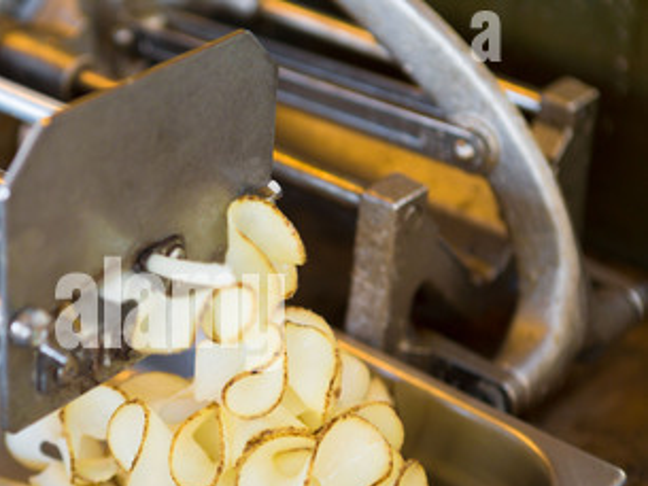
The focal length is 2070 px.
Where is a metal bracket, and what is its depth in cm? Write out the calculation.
Pixel: (400, 281)
Endpoints: (366, 189), (502, 408)
Apparent span = sqrt((502 - 366)^2 + (408 - 189)^2) = 258 px
Real span: about 11.9 cm
Distance from the camera = focal length * real span / apparent span = 2070 * 11.9 / 258 = 95.5 cm
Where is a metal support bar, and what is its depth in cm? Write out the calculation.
Pixel: (338, 98)
Endpoints: (143, 22), (491, 158)
Apparent span = sqrt((491 - 143)^2 + (158 - 22)^2) = 374 px
Real span: about 17.9 cm
Distance from the camera = focal length * real span / apparent span = 2070 * 17.9 / 374 = 99.1 cm
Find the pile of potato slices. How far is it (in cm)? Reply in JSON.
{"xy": [219, 476], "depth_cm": 81.6}
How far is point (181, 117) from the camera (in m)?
0.71
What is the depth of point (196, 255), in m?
0.74
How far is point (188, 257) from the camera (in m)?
0.74
